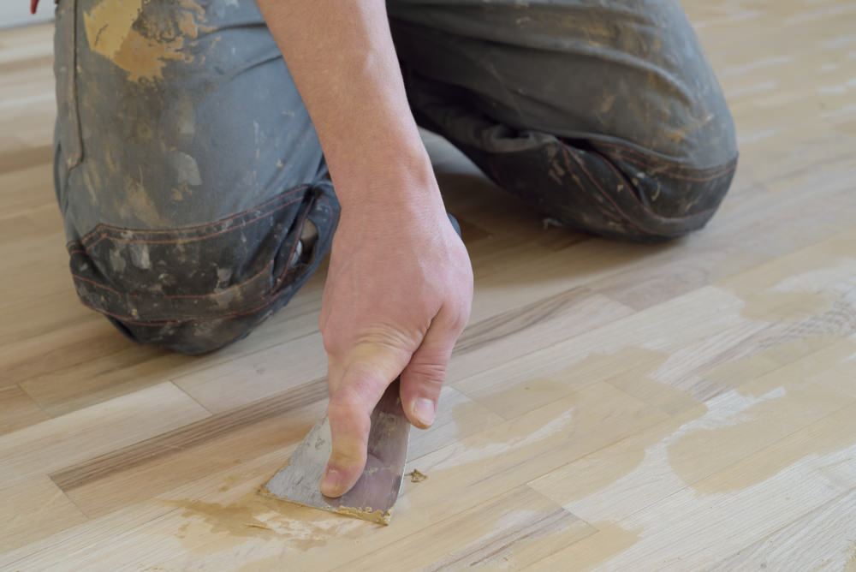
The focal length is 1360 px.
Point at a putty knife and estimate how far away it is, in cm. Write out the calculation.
Location: (369, 482)
Opposite edges: (271, 497), (408, 436)
Size in pixels = √((408 - 271)² + (497 - 436)²) = 150 px
Physical size ≈ 8.5 cm
Distance = focal length · physical size / size in pixels = 1360 · 8.5 / 150 = 77.1 cm
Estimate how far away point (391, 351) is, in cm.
74.5
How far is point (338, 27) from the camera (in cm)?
75.9
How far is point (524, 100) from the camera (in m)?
1.069
